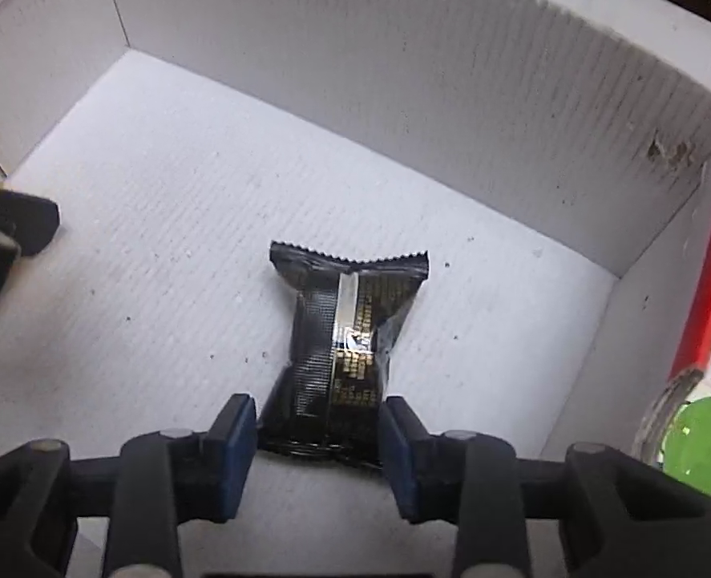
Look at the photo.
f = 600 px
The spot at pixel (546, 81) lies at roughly 0.183 m from the camera.
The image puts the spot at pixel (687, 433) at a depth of 0.214 m.
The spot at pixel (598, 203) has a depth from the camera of 0.213 m.
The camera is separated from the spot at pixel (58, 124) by 0.269 m.
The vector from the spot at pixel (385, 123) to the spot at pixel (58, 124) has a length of 0.166 m.
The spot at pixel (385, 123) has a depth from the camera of 0.243 m.
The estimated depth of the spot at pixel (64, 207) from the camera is 0.249 m.
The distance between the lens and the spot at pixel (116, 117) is 0.271 m.
